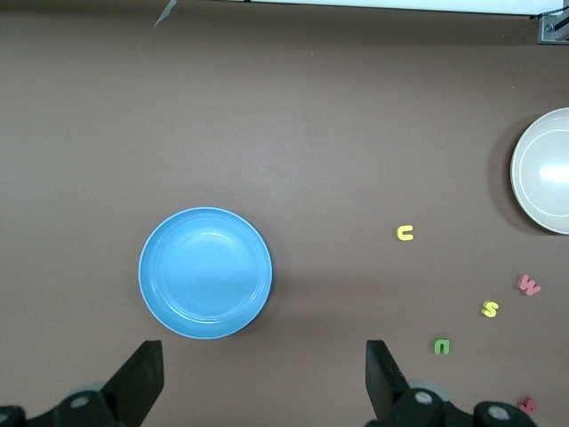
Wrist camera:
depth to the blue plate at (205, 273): 53.0 centimeters
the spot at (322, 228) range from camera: 54.3 centimeters
